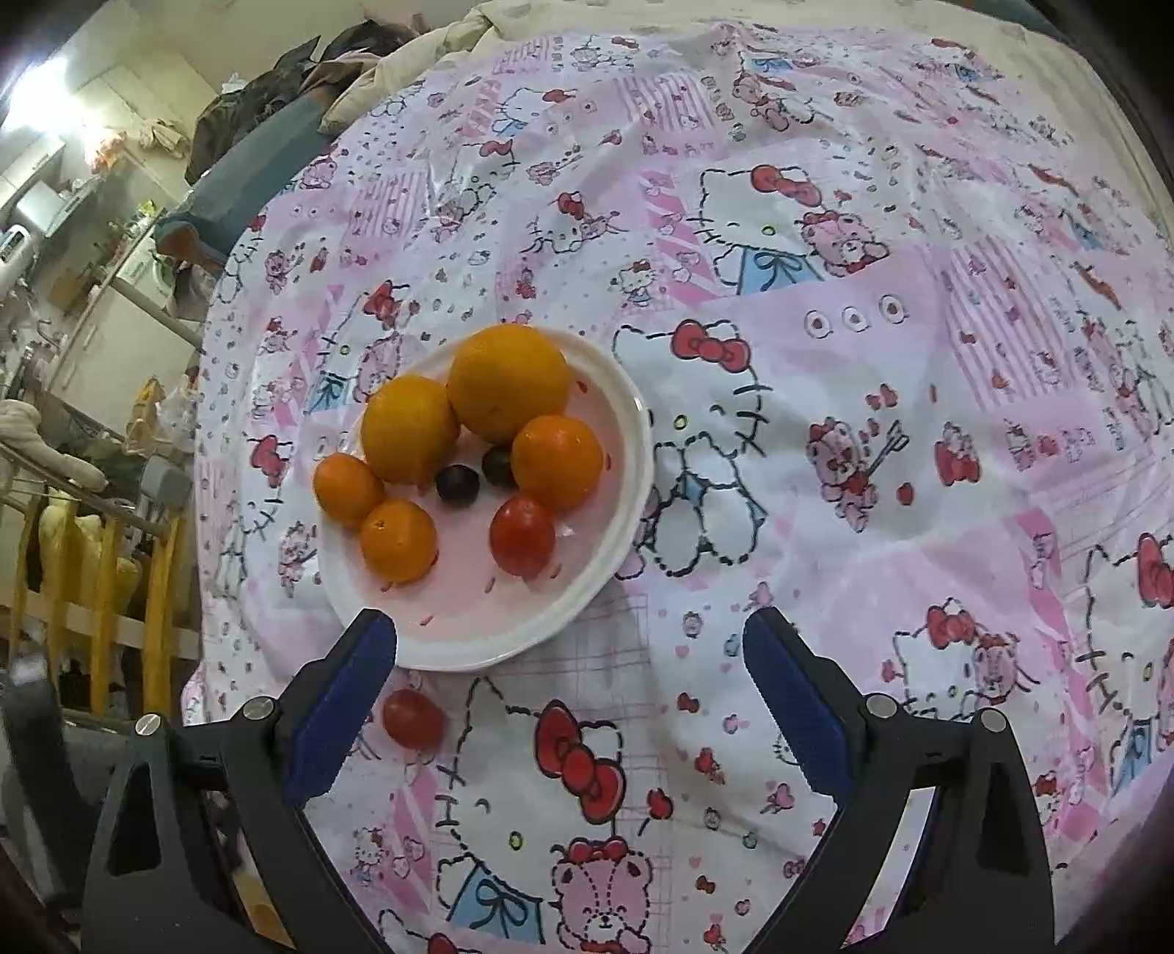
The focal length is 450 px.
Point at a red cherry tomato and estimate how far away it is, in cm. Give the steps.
Position in the image: (523, 525)
Edges: (491, 521), (552, 552)
Apparent size = √((552 − 491)² + (552 − 521)²) = 68 px
True size ≈ 3.1 cm
Distance = focal length × true size ÷ apparent size = 450 × 3.1 ÷ 68 = 20.5 cm
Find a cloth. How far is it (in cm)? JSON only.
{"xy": [882, 303], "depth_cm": 18.0}
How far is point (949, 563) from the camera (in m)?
0.146
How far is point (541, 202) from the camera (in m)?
0.299
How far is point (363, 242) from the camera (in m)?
0.384
